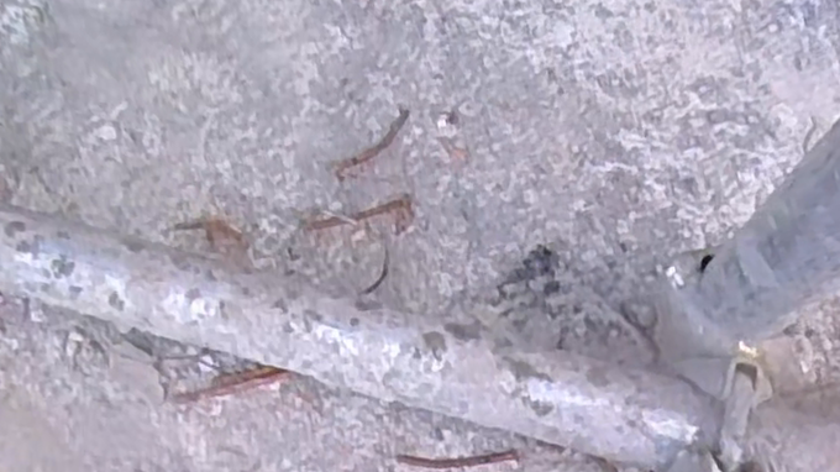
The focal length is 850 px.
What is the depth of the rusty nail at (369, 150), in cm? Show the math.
Edge pixels: (336, 175), (409, 113)
Actual size: about 6.7 cm
Size in the image = sqrt((409 - 336)^2 + (175 - 113)^2) = 96 px
Depth = focal length * actual size / size in the image = 850 * 6.7 / 96 = 59.3 cm
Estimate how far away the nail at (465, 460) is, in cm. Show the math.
Edge pixels: (397, 461), (519, 457)
Actual size: about 7.4 cm
Size in the image = sqrt((519 - 397)^2 + (461 - 457)^2) = 122 px
Depth = focal length * actual size / size in the image = 850 * 7.4 / 122 = 51.6 cm
